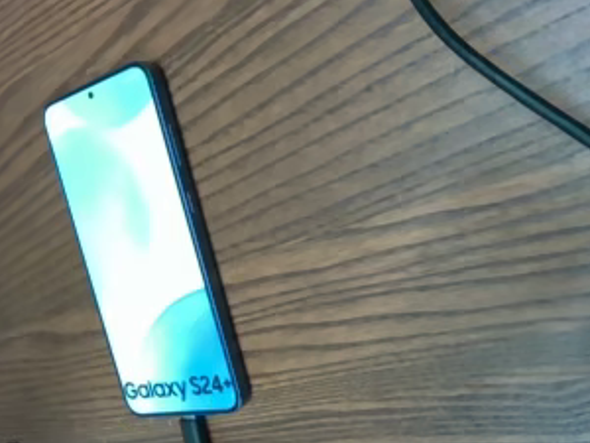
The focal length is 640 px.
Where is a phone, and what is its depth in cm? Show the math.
Pixel: (117, 148)
Endpoints: (98, 82), (194, 413)
Apparent size = sqrt((194 - 98)^2 + (413 - 82)^2) = 345 px
True size: about 15.6 cm
Distance from the camera = focal length * true size / apparent size = 640 * 15.6 / 345 = 28.9 cm
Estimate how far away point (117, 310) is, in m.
0.308
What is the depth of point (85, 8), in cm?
29.0
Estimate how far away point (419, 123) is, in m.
0.227
